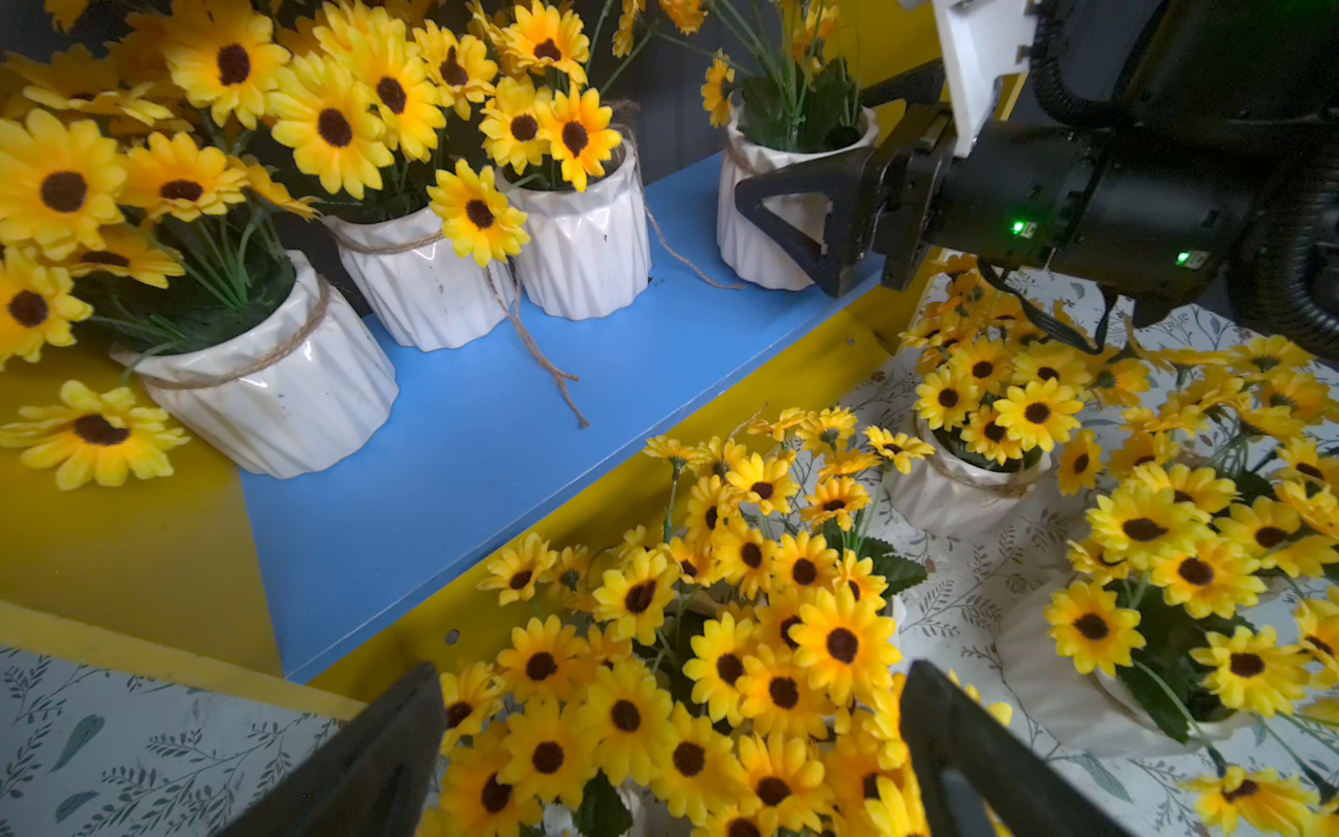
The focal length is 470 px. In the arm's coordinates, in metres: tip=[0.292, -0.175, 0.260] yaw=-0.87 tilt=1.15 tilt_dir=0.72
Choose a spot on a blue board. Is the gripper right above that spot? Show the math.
Blue board: at (369, 533)
Spot straight below the gripper: (681, 745)
Gap right in the picture ≈ -0.153 m
Gap up in the picture ≈ 0.085 m
Picture right, in the arm's axes = (cos(yaw), sin(yaw)) = (cos(-0.87), sin(-0.87)) = (0.645, -0.764)
Picture up, in the arm's axes = (-sin(yaw), cos(yaw)) = (0.764, 0.645)
Move = gap right × picture right + gap up × picture up = -0.153 × (0.645, -0.764) + 0.085 × (0.764, 0.645) = (-0.034, 0.172) m
Target = tip + move = (0.292, -0.175) + (-0.034, 0.172) = (0.258, -0.003) m
Distance to move = √((-0.034)² + 0.172²) = 0.175 m
Lined up (within 0.02 m)? 0.175 ≥ 0.02, so no
